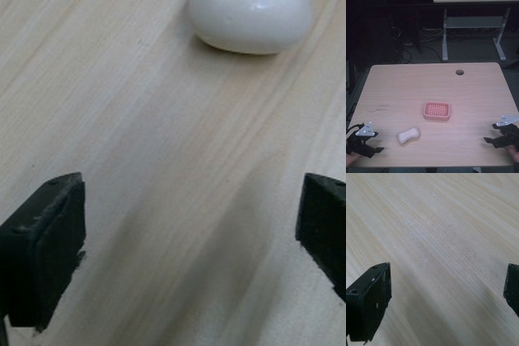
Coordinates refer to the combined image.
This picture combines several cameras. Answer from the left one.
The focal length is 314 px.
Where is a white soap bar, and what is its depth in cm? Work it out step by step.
Position in the image: (251, 23)
Edge pixels: (193, 27), (309, 27)
Size in the image = 309 - 193 = 116 px
Physical size ≈ 4.7 cm
Distance from the camera = focal length * physical size / size in the image = 314 * 4.7 / 116 = 12.7 cm
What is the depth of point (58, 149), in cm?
14.0
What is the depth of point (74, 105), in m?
0.144
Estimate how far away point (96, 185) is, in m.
0.135
